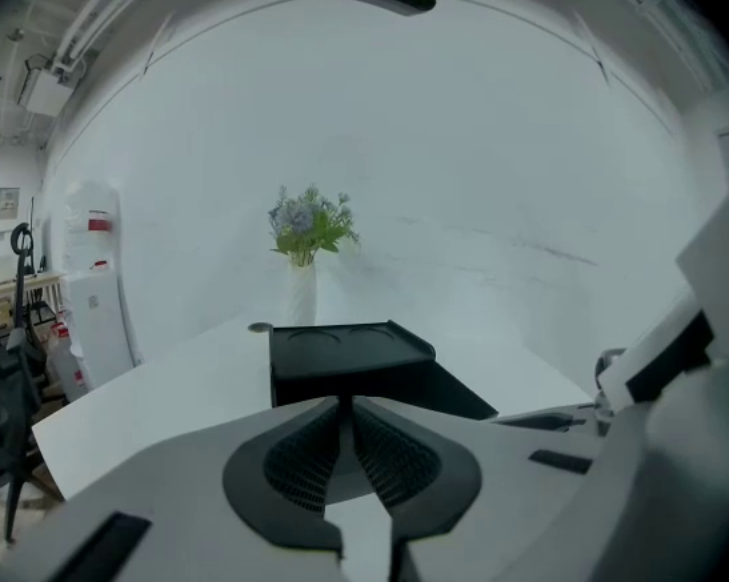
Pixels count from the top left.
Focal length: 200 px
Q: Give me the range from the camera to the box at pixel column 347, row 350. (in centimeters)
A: 28.5 cm
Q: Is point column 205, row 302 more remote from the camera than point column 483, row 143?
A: yes
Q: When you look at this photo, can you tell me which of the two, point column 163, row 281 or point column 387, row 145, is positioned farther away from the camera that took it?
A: point column 163, row 281
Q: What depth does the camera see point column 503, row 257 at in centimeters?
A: 50.7 cm
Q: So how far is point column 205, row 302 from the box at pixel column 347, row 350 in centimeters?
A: 62.2 cm
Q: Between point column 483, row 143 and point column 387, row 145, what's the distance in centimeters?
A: 27.3 cm
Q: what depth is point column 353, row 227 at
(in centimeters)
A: 52.3 cm
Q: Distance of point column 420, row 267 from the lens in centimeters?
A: 52.9 cm
